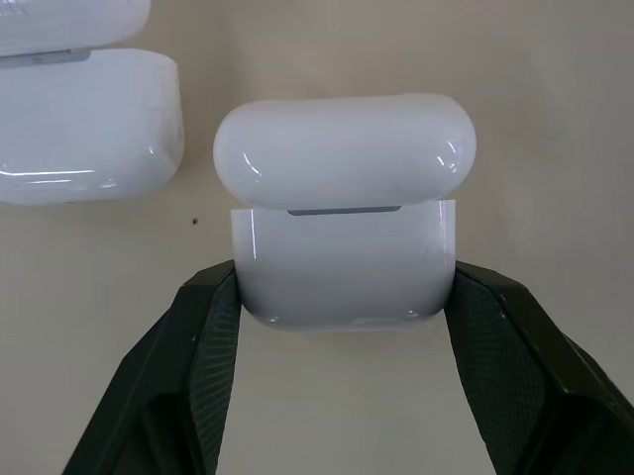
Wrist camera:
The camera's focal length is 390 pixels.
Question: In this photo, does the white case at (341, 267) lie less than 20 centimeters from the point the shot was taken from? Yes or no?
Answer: Yes.

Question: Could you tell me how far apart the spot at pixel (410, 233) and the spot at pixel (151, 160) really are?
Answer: Approximately 6 centimeters.

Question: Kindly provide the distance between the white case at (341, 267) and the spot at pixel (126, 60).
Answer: Approximately 7 centimeters.

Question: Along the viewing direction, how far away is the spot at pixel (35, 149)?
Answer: Approximately 9 centimeters.

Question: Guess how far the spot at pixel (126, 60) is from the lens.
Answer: Approximately 9 centimeters.

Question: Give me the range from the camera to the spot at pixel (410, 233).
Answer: Approximately 8 centimeters.

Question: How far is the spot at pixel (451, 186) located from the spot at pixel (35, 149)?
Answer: Approximately 9 centimeters.

